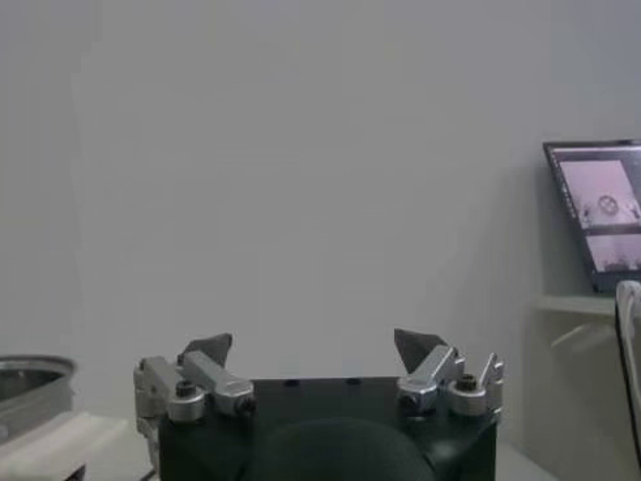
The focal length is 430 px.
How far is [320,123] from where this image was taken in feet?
2.108

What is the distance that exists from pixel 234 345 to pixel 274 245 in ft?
0.512

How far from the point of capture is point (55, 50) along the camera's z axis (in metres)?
0.606

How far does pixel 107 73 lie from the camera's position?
24.02 inches

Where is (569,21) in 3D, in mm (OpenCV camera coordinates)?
(405, -356, 717)

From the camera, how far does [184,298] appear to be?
608mm

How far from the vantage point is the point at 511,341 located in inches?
26.17

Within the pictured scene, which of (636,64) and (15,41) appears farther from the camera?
(636,64)

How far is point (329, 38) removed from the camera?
2.127 ft

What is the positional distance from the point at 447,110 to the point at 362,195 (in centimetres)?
19.0

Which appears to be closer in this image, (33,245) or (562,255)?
(33,245)

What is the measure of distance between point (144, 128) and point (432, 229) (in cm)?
45.1

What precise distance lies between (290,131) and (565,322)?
495 mm

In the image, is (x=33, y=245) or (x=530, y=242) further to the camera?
(x=530, y=242)

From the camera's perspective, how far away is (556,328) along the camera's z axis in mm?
671

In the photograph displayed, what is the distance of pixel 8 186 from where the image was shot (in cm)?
58.2

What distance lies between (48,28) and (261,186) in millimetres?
384

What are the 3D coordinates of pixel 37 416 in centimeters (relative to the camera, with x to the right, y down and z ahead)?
(-16.3, 10.1, 23.6)

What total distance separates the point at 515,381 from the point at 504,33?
0.543 m

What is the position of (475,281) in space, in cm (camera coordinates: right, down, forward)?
(23.6, 6.3, 66.3)

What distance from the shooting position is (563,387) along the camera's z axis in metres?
0.670
